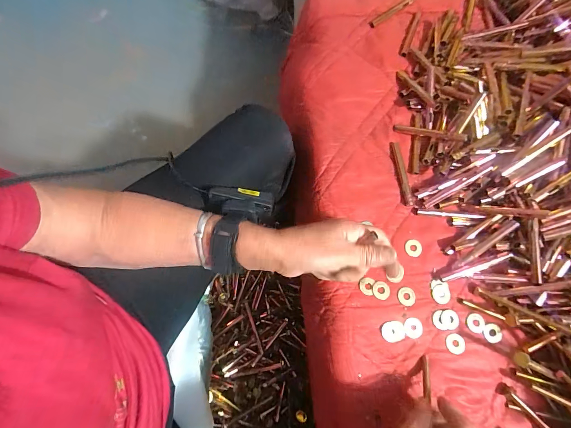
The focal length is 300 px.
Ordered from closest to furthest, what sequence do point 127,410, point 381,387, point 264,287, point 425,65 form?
point 127,410, point 381,387, point 425,65, point 264,287

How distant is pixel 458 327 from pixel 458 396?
0.074 meters

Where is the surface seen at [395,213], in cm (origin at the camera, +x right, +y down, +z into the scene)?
(14.5, -0.1, 39.7)

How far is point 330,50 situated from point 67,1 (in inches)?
44.01

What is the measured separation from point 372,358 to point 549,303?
0.216 metres

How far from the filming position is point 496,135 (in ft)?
1.286

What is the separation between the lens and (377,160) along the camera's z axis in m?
0.411

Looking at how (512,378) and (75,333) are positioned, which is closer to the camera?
(75,333)

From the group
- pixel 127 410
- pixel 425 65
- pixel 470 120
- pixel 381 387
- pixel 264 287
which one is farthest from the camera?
pixel 264 287

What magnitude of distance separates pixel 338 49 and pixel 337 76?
0.159 feet

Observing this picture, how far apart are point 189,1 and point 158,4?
0.110 meters

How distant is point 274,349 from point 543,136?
524mm

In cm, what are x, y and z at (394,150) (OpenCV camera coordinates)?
(15.0, -8.7, 41.3)

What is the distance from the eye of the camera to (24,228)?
0.790 feet

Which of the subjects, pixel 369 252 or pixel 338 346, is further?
pixel 338 346

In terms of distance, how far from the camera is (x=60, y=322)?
0.244 m

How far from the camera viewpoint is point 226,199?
32.8cm

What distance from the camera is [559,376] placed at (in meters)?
0.321

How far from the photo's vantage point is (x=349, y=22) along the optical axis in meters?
0.470

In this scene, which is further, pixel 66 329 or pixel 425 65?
pixel 425 65

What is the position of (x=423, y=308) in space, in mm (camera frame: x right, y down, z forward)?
(167, 115, 366)

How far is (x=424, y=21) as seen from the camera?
48.2 cm

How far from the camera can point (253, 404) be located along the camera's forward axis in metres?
0.559
